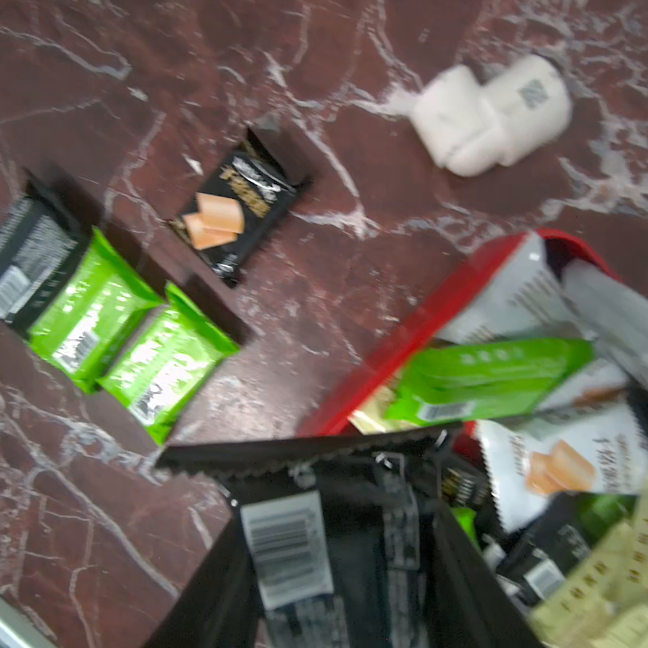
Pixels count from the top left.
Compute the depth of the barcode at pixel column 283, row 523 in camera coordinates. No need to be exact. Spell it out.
eight centimetres
